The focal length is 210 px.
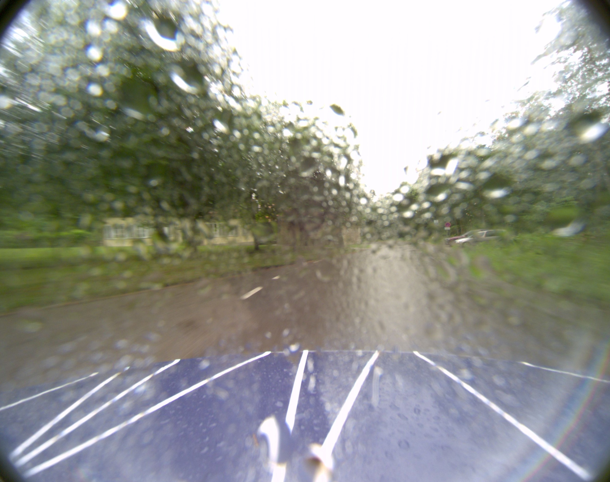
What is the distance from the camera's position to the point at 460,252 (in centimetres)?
1633

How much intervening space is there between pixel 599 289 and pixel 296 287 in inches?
314

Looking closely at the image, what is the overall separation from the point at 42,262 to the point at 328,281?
16.1 m

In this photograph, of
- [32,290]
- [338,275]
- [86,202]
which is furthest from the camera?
[86,202]

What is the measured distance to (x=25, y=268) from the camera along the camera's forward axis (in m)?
9.97

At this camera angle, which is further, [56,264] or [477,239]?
[477,239]

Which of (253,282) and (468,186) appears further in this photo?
(468,186)

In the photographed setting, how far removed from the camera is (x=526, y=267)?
7.36 meters

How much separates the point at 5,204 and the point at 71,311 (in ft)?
37.3

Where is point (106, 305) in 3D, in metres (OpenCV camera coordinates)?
(-5.94, 1.84, 6.38)

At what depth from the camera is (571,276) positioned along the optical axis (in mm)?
6046

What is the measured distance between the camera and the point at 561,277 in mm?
6397

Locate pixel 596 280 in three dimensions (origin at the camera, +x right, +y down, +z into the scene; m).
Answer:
(7.22, 0.93, 5.33)

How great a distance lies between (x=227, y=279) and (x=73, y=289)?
505 centimetres

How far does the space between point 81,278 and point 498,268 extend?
52.1ft

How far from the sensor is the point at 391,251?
74.4 feet

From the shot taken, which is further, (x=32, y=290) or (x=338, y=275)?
(x=338, y=275)

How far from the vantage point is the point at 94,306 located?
20.6 ft

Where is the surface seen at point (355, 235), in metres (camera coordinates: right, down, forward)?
(10.30, -1.71, 45.27)

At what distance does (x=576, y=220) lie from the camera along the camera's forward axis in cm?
2444

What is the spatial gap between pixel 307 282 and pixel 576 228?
41.2 m

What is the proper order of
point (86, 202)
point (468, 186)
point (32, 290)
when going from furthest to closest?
1. point (468, 186)
2. point (86, 202)
3. point (32, 290)

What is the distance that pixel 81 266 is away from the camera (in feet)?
36.9
